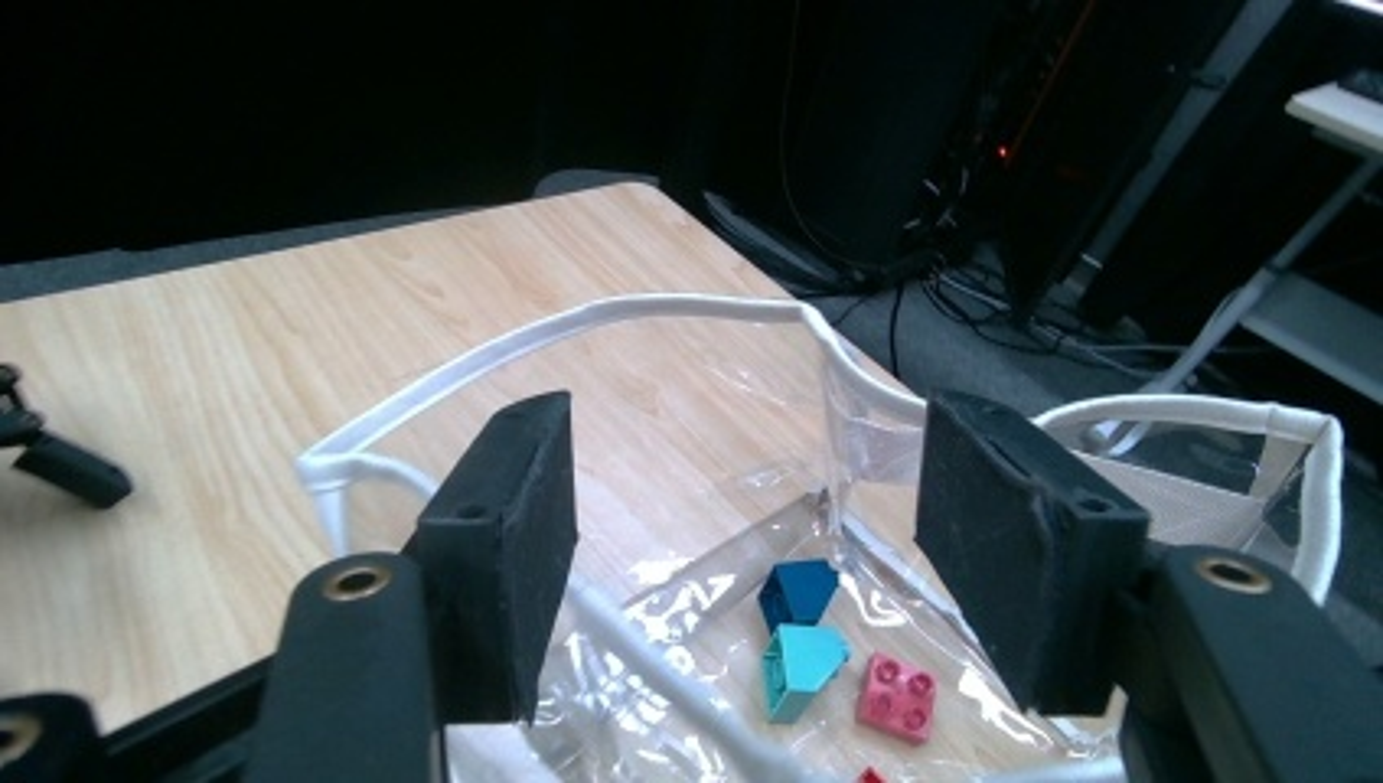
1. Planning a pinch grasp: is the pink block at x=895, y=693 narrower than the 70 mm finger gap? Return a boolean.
true
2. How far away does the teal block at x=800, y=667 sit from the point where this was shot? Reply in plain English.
Around 306 mm.
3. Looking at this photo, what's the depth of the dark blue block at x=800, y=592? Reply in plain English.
Close to 335 mm.
